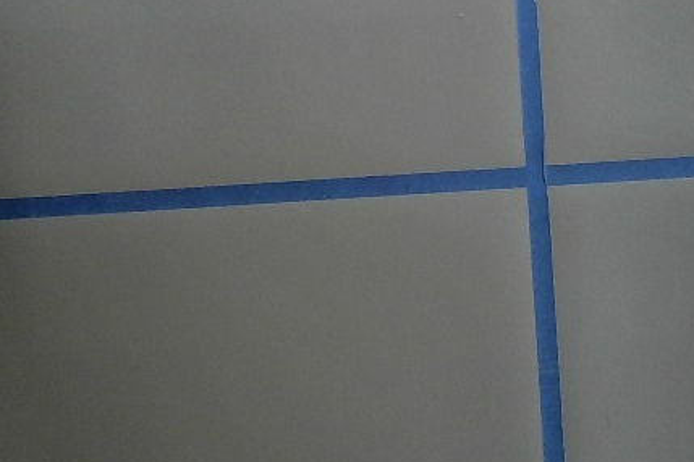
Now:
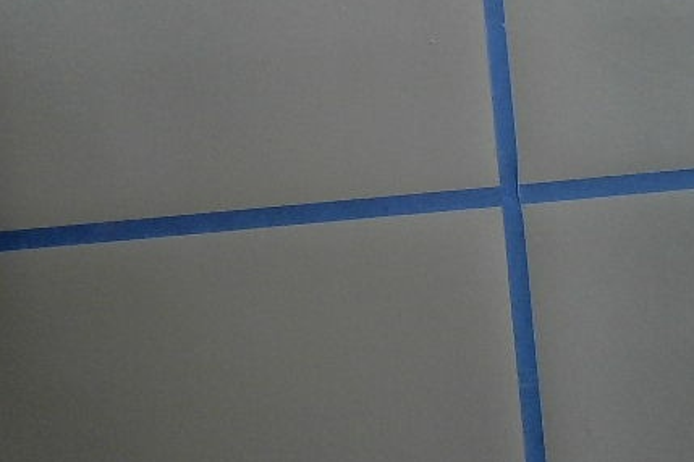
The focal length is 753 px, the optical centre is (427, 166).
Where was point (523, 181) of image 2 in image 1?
[549, 162]
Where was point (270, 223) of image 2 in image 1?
[287, 198]
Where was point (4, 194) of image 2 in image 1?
[11, 160]
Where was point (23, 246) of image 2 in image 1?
[30, 214]
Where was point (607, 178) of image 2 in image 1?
[636, 161]
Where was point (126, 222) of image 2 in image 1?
[138, 192]
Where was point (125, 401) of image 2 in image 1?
[132, 377]
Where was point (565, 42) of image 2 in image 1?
[597, 20]
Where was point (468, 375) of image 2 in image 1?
[487, 360]
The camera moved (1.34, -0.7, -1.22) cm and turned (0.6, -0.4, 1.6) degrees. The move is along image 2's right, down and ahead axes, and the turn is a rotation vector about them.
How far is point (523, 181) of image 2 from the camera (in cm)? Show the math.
Same point in image 1: (549, 162)
Lens distortion: small
Without the rotation = (549, 162) rotated by (-0.6, 0.4, -1.6) degrees = (554, 166)
Disparity in x = 554 − 523 = 31 px
Pixels from centre = 554 − 427 = 127 px
Depth = (focal length × move right − pixels from centre × move ahead) ÷ disparity = (753 × 1.34 − 127 × (-1.22)) ÷ 31 = (1009.02 − (-154.94)) ÷ 31 = 1163.96 ÷ 31 = 37.5 cm
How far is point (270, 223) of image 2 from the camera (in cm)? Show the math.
Same point in image 1: (287, 198)
Lens distortion: small
Without the rotation = (287, 198) rotated by (-0.6, 0.4, -1.6) degrees = (293, 210)
Disparity in x = 293 − 270 = 23 px
Pixels from centre = 293 − 427 = -134 px
Depth = (focal length × move right − pixels from centre × move ahead) ÷ disparity = (753 × 1.34 − (-134) × (-1.22)) ÷ 23 = (1009.02 − 163.48) ÷ 23 = 845.54 ÷ 23 = 36.8 cm
